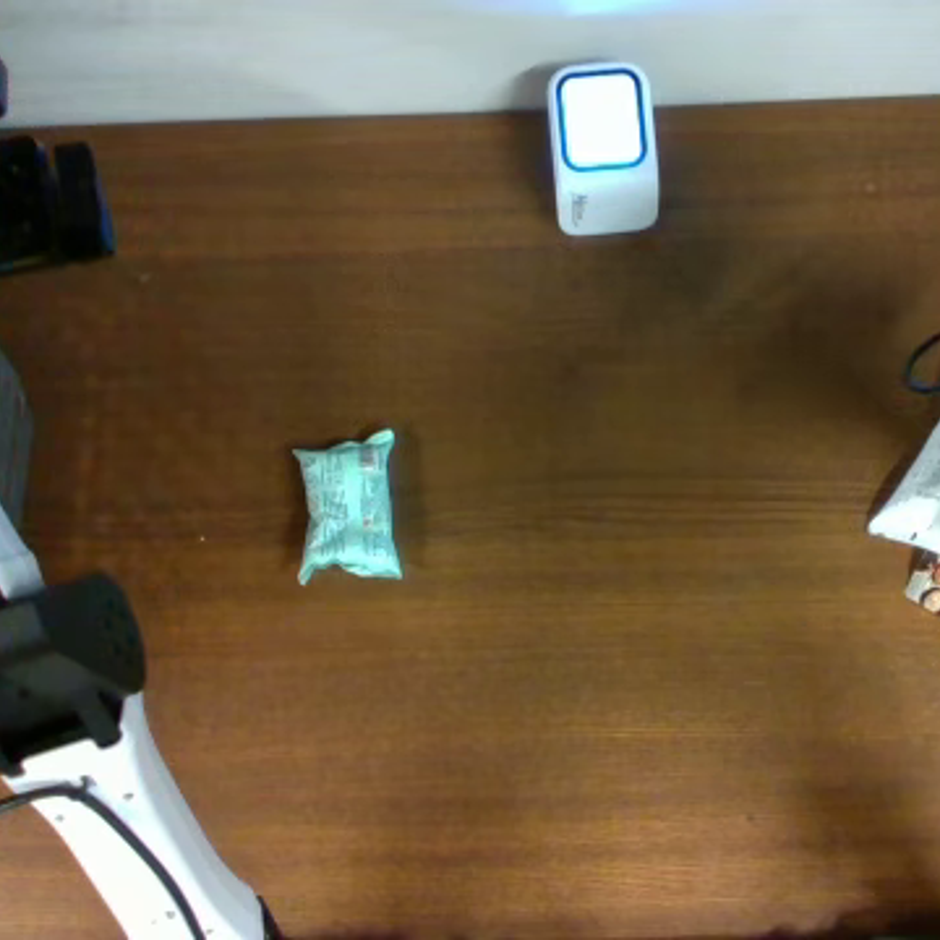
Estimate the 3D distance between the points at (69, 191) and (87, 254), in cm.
3.6
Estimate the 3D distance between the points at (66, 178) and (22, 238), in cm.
4.5
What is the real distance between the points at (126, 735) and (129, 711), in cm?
1.5
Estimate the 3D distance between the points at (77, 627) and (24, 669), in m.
0.028
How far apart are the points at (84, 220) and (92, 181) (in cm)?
2.2
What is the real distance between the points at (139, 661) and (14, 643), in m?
0.108
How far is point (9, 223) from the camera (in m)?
0.645
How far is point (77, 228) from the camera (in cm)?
66.6
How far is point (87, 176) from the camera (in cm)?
66.6
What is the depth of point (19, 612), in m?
0.479
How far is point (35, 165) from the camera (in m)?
0.645
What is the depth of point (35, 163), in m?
0.645
